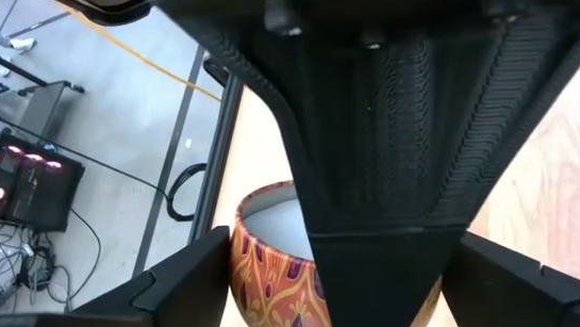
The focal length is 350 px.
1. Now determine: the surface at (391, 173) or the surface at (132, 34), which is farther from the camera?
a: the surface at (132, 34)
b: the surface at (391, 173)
a
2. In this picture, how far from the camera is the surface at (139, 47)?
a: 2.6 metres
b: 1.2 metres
a
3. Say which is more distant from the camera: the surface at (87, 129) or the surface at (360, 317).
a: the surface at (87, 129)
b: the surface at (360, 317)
a
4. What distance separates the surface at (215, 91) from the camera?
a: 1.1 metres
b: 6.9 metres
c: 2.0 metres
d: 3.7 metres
c
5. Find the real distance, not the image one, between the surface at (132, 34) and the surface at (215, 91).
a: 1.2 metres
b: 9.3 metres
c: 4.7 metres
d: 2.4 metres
a
